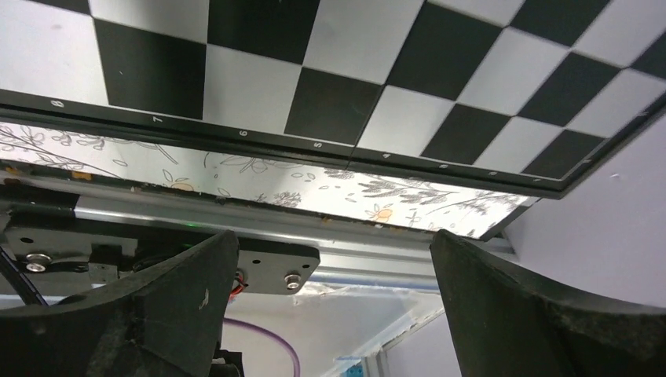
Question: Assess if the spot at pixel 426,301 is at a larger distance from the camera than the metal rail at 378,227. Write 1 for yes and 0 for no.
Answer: 1

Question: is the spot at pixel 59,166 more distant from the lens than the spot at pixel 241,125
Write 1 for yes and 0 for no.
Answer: 1

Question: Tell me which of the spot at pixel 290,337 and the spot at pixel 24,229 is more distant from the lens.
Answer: the spot at pixel 290,337

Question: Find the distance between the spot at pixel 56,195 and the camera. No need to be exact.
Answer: 0.20 meters

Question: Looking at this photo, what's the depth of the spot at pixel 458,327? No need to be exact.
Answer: 0.12 meters

